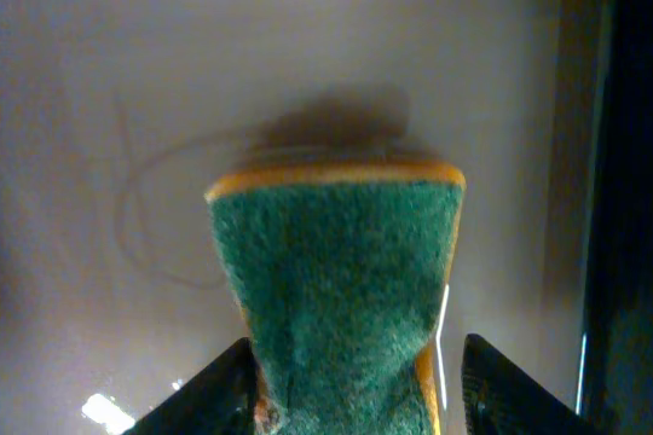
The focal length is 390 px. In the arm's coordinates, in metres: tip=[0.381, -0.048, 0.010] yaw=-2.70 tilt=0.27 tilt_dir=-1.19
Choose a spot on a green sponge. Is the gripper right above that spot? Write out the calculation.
Green sponge: at (336, 278)
Spot straight below the gripper: (358, 357)
Offset right in the image ≈ -0.005 m
Offset up in the image ≈ 0.024 m
Image right, in the arm's axes = (cos(yaw), sin(yaw)) = (cos(-2.70), sin(-2.70)) = (-0.904, -0.427)
Image up, in the arm's axes = (-sin(yaw), cos(yaw)) = (0.427, -0.904)
Move = offset right × image right + offset up × image up = -0.005 × (-0.904, -0.427) + 0.024 × (0.427, -0.904) = (0.015, -0.020) m
Target = tip + move = (0.381, -0.048) + (0.015, -0.020) = (0.396, -0.068) m
Distance to move = √(0.015² + (-0.020)²) = 0.025 m
Lined up (within 0.02 m)? 0.025 ≥ 0.02, so no
